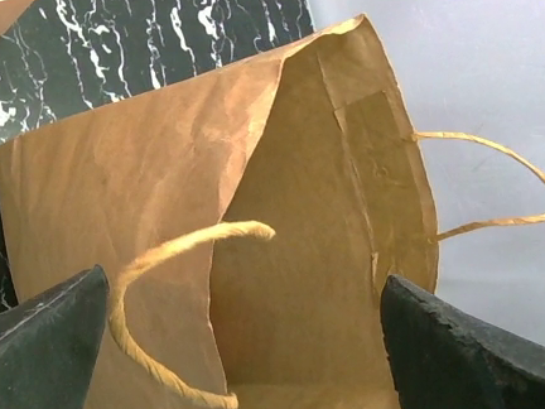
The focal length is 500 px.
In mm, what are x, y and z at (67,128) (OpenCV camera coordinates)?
(-133, -50, 315)

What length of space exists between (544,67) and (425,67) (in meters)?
0.159

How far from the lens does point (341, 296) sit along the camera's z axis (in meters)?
0.366

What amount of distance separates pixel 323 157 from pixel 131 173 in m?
0.161

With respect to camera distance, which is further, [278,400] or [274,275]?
[274,275]

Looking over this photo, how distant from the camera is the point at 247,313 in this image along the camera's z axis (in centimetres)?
41.5

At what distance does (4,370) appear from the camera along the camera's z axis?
3.31 inches

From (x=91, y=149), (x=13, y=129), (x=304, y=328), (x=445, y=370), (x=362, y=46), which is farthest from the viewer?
(x=13, y=129)

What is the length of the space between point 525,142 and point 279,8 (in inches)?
15.67

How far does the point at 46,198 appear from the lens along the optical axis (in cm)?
31.6

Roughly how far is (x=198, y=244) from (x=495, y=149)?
639 mm

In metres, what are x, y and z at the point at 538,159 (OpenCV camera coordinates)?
(0.358, -0.060, 0.683)

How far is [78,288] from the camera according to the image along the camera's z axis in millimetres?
123

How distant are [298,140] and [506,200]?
0.470 meters

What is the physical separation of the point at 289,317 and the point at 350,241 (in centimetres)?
8.1

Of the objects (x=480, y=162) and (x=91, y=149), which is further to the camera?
(x=480, y=162)

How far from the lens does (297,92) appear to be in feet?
1.190

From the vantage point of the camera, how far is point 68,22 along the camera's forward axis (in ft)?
1.582

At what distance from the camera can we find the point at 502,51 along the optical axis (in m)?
0.685

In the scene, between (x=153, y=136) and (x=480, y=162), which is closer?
(x=153, y=136)

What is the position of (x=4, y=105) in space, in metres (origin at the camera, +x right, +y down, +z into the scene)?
(-0.236, -0.087, 0.423)

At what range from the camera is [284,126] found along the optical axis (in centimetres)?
37.3

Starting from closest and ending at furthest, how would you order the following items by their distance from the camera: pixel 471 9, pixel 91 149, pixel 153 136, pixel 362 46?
pixel 153 136 → pixel 91 149 → pixel 362 46 → pixel 471 9
